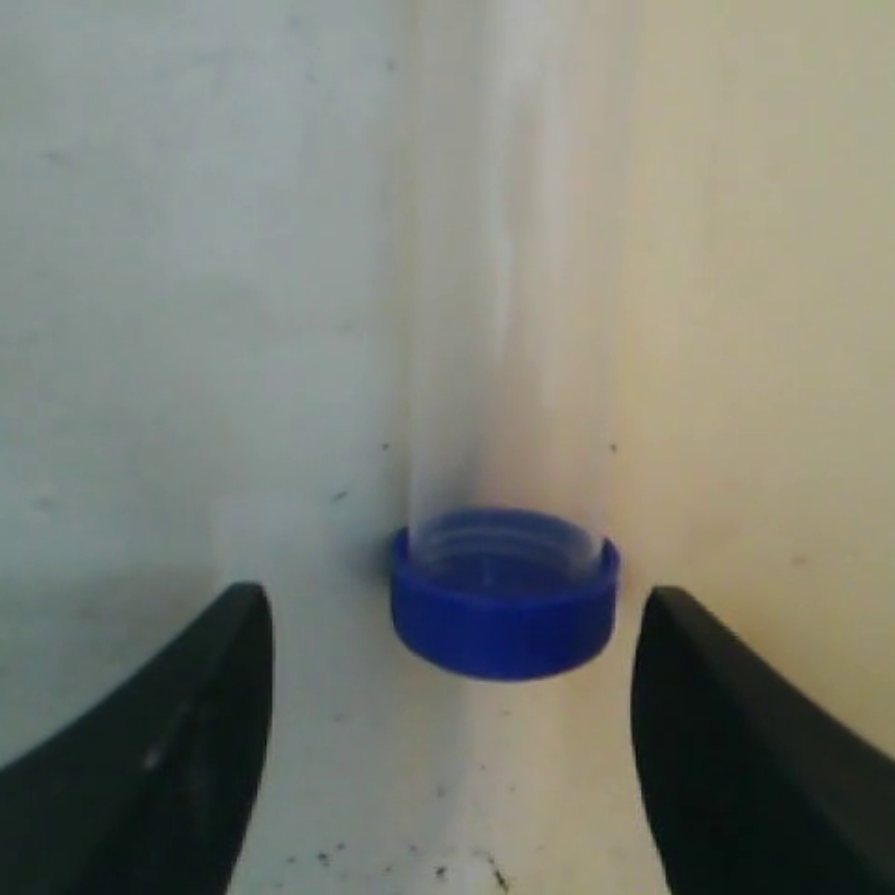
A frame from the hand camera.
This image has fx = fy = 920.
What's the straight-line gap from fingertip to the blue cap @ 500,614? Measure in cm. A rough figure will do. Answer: 1 cm.
